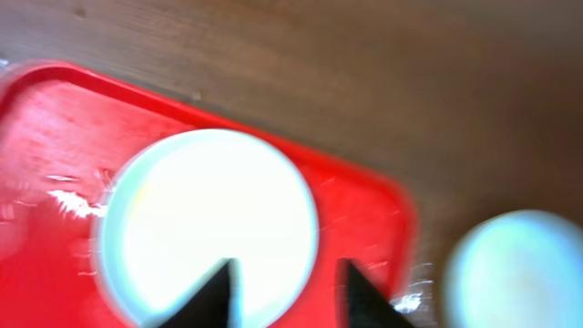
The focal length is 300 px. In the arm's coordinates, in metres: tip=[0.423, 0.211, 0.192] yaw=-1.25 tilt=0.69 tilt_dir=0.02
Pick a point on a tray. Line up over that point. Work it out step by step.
Tray: pixel (82, 119)
Spot straight below the gripper: (238, 244)
Gap right in the picture ≈ -0.150 m
Gap up in the picture ≈ 0.111 m
Picture right, in the arm's axes = (cos(yaw), sin(yaw)) = (cos(-1.25), sin(-1.25)) = (0.315, -0.949)
Picture up, in the arm's axes = (-sin(yaw), cos(yaw)) = (0.949, 0.315)
Move = gap right × picture right + gap up × picture up = -0.150 × (0.315, -0.949) + 0.111 × (0.949, 0.315) = (0.058, 0.177) m
New position = tip + move = (0.423, 0.211) + (0.058, 0.177) = (0.481, 0.388) m
Distance to move = √(0.058² + 0.177²) = 0.186 m
Lined up before the move (within 0.02 m)? 0.186 ≥ 0.02, so no
